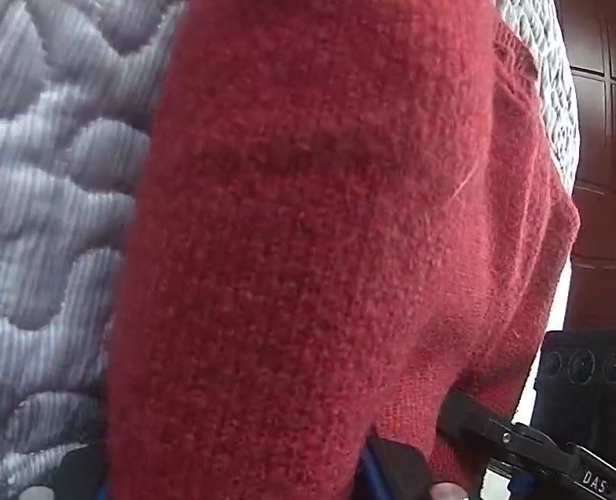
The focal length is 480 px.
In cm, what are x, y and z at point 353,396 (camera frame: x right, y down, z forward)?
(0.9, 2.7, 8.5)

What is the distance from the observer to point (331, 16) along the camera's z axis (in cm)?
7.8

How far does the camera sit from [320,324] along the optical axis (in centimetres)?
8.0

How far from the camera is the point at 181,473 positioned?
78 millimetres

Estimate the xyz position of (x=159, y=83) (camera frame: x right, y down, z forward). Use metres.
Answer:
(-0.034, -0.040, 0.105)

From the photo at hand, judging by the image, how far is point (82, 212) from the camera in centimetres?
9.5

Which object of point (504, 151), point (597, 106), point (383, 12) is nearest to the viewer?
point (383, 12)

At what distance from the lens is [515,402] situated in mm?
208

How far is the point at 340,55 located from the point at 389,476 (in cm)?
8.0

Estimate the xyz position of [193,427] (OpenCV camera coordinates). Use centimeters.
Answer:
(-1.9, 3.1, 7.8)

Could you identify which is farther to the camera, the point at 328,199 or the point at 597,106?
the point at 597,106

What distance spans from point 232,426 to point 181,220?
0.121ft

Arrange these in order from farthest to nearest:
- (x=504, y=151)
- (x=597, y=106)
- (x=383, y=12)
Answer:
1. (x=597, y=106)
2. (x=504, y=151)
3. (x=383, y=12)

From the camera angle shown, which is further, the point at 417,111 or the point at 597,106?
the point at 597,106

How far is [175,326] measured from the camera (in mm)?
80

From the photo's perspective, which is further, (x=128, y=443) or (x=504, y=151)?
(x=504, y=151)

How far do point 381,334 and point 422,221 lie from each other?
2.2 cm

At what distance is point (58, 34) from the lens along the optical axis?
8.1 cm

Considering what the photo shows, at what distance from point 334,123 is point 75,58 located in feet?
0.181

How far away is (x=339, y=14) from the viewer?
0.078 m

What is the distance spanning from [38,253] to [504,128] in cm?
15.8

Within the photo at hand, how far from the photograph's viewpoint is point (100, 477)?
0.083 meters

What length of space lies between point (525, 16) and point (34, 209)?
28.2 cm
